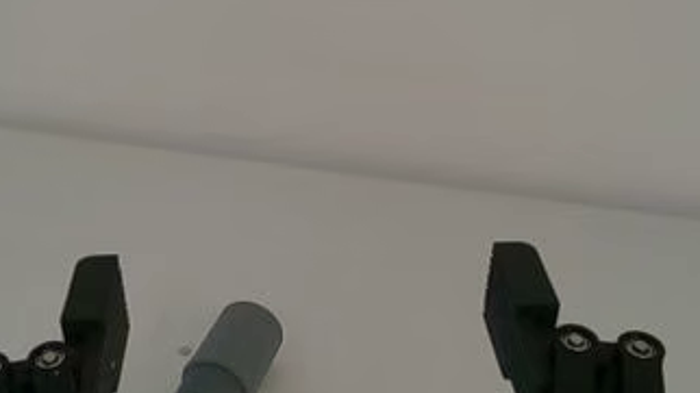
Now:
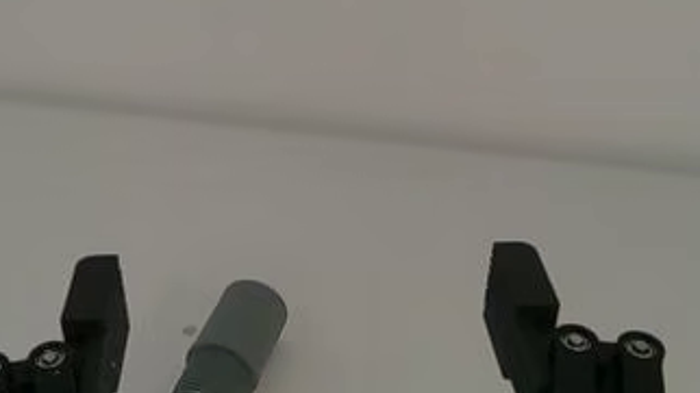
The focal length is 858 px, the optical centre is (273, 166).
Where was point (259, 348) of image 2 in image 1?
[255, 368]
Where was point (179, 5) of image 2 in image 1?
[185, 45]
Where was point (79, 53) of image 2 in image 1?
[88, 90]
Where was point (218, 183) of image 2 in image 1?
[219, 215]
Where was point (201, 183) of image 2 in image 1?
[203, 215]
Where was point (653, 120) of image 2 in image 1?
[641, 159]
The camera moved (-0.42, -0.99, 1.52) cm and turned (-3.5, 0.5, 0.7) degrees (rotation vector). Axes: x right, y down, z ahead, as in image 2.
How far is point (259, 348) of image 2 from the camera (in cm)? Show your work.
Match in image 1: (255, 368)
Lens distortion: small
With the camera's turn undone = (255, 368) rotated by (3.5, -0.5, -0.7) degrees = (250, 314)
Shift in y = 314 - 348 = -34 px
Pixels from centre = 314 - 166 = 148 px
Depth = (focal length × move down - pixels from centre × move ahead) / shift = (858 × (-0.99) - 148 × 1.52) / (-34) = (-849.42 - 224.96) / (-34) = -1074.38 / (-34) = 31.6 cm
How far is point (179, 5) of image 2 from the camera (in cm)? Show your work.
Match in image 1: (185, 45)
Lens distortion: small
With the camera's turn undone = (185, 45) rotated by (3.5, -0.5, -0.7) degrees = (175, -8)
Shift in y = -8 - 5 = -13 px
Pixels from centre = -8 - 166 = -174 px
Depth = (focal length × move down - pixels from centre × move ahead) / shift = (858 × (-0.99) - (-174) × 1.52) / (-13) = (-849.42 - (-264.48)) / (-13) = -584.94 / (-13) = 45.0 cm
